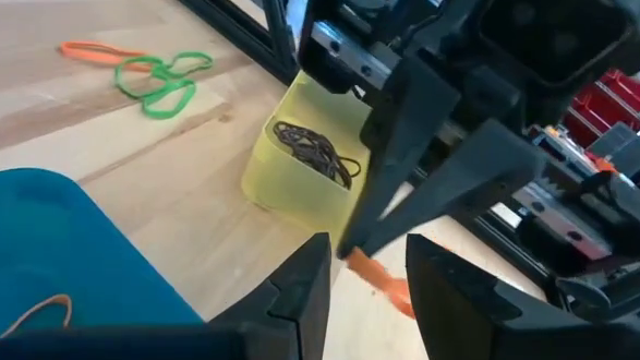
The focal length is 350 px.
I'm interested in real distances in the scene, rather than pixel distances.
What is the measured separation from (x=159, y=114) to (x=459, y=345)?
12.84 inches

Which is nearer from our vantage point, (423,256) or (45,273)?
(423,256)

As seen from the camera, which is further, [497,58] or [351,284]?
[351,284]

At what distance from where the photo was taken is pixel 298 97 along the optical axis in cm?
41.5

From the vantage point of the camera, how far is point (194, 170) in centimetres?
30.4

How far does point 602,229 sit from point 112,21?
0.461 metres

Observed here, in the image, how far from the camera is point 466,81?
0.151 metres

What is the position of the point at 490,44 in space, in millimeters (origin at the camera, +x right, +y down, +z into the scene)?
(73, -58, 148)

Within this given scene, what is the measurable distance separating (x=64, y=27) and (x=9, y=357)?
1.306 ft

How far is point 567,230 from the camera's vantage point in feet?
0.510

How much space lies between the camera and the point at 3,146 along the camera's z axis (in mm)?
230

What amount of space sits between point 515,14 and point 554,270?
0.128 metres

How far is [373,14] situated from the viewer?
6.38 inches

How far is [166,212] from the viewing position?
261 millimetres

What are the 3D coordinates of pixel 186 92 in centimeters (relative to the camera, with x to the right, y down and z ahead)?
(-13.7, -9.0, 37.2)

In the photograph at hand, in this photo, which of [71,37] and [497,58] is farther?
[71,37]

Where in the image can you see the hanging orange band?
(375,275)

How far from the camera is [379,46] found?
0.176m
